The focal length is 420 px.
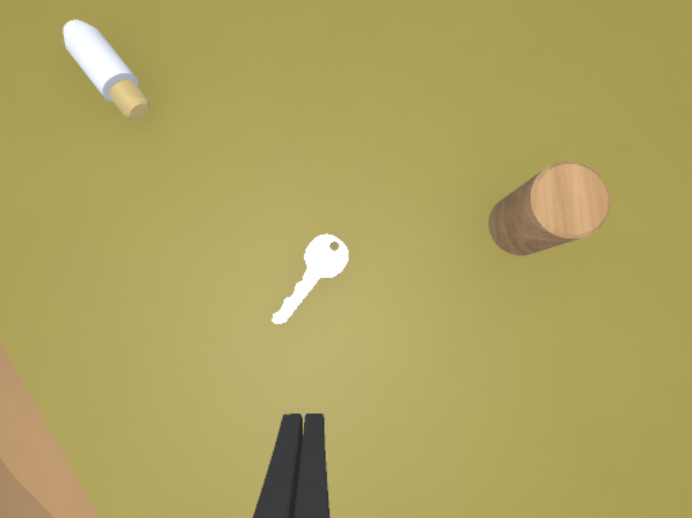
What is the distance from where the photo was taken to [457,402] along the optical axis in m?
0.177

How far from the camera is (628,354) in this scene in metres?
0.180

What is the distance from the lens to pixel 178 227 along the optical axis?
7.29 inches

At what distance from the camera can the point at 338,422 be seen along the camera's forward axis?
0.575 ft

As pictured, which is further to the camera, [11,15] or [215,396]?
[11,15]

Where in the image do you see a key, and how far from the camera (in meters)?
[316, 270], 0.180 meters

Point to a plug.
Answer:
(105,68)

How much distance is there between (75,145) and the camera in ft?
0.622

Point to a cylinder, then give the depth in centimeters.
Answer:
(550,209), 14.2 centimeters

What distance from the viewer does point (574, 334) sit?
181 mm

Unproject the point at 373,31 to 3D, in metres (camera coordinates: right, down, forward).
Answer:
(0.013, -0.107, 0.198)

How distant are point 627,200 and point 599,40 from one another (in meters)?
0.078

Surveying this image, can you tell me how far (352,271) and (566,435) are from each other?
0.113m

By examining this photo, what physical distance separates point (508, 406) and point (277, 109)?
16.5 centimetres

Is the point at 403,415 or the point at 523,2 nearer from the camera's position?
the point at 403,415

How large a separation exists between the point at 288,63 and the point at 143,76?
0.221 ft

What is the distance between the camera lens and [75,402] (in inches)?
6.91

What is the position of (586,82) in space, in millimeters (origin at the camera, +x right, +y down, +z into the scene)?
(112, -83, 196)

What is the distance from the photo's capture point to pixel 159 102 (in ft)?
0.632
